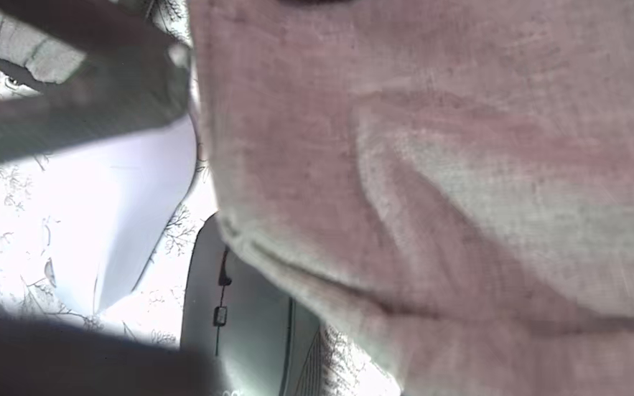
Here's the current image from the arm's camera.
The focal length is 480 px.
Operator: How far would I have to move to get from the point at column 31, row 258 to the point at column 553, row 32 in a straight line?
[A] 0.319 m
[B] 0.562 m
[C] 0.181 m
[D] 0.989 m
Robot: [A] 0.319 m
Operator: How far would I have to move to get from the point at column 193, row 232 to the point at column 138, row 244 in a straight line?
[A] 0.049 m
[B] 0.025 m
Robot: [B] 0.025 m
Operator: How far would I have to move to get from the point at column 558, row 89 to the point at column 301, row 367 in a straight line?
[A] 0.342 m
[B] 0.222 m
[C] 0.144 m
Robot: [C] 0.144 m
